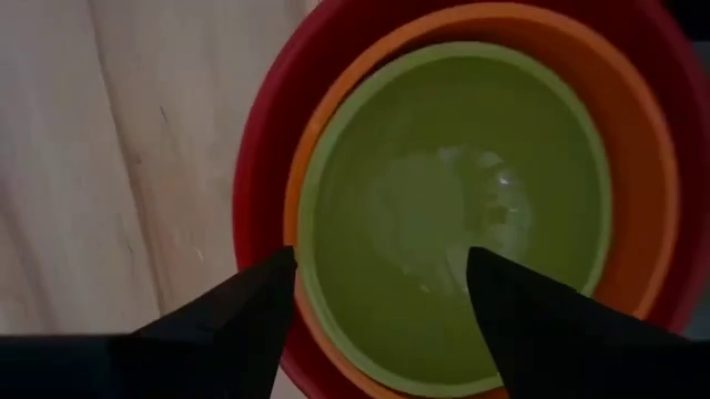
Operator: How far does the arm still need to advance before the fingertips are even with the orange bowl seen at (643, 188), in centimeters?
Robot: approx. 10.0 centimeters
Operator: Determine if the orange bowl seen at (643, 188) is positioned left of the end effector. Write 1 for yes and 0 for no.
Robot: 0
